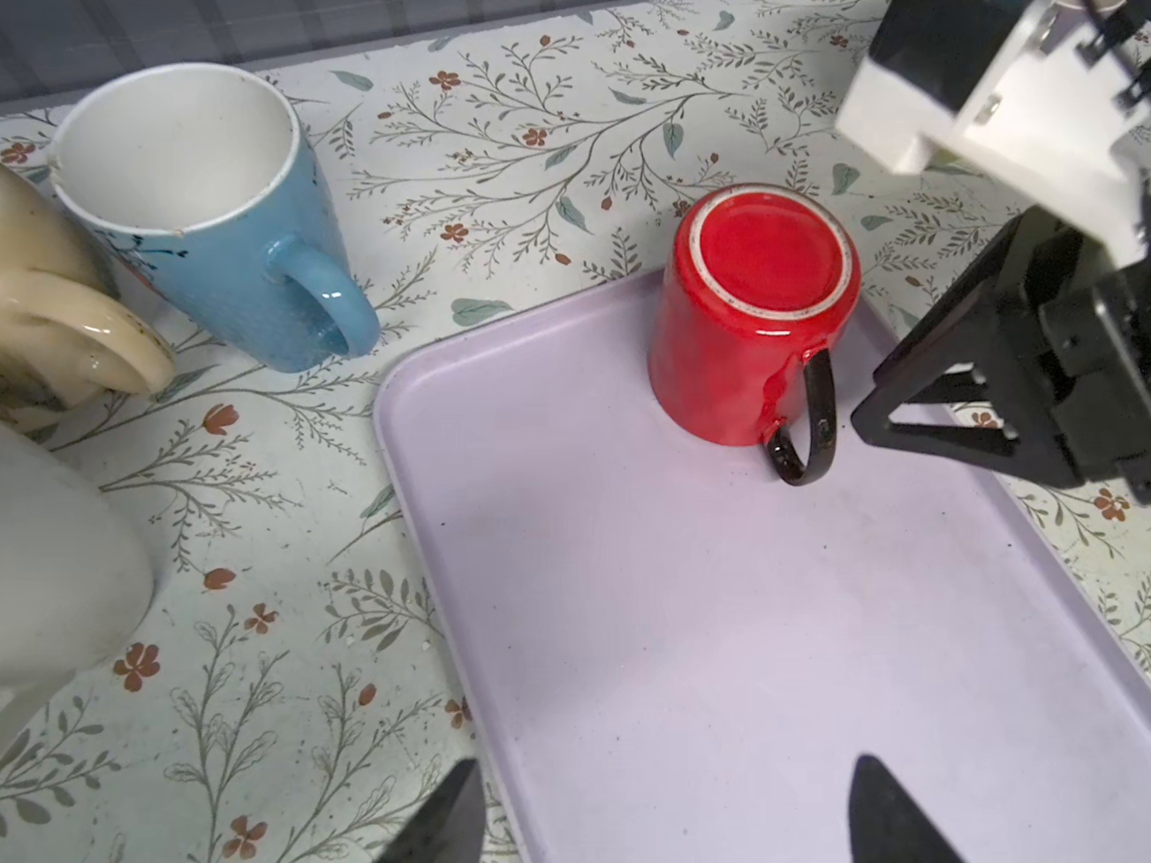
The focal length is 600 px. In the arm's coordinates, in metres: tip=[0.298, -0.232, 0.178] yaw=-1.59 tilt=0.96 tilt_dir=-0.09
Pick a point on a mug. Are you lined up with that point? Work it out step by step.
Mug: at (753, 327)
Going straight down, the gripper lands at: (620, 794)
Error right in the picture ≈ 0.046 m
Error up in the picture ≈ 0.152 m
Picture right, in the arm's axes = (cos(yaw), sin(yaw)) = (cos(-1.59), sin(-1.59)) = (-0.019, -1.000)
Picture up, in the arm's axes = (-sin(yaw), cos(yaw)) = (1.000, -0.019)
Move = error right · picture right + error up · picture up = 0.046 · (-0.019, -1.000) + 0.152 · (1.000, -0.019) = (0.151, -0.049) m
Target = tip + move = (0.298, -0.232) + (0.151, -0.049) = (0.449, -0.281) m
Length of the move = √(0.151² + (-0.049)²) = 0.159 m
Lined up (within 0.02 m)? 0.159 ≥ 0.02, so no
